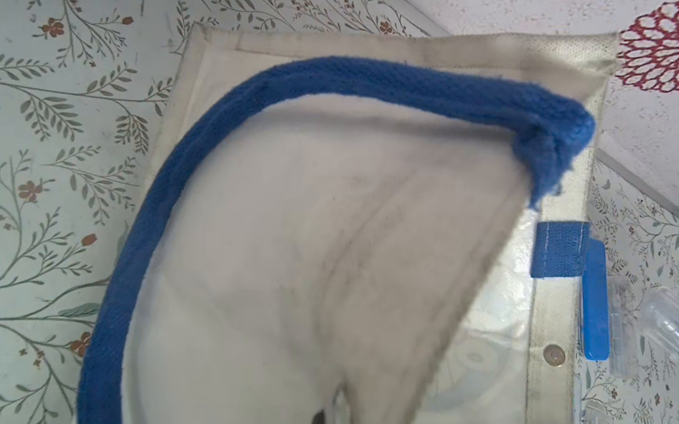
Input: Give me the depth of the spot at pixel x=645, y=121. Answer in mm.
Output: 589
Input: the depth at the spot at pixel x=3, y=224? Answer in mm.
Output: 279
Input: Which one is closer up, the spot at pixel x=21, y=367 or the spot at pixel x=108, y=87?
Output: spot at pixel x=21, y=367
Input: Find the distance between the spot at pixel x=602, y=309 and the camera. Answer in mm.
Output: 560
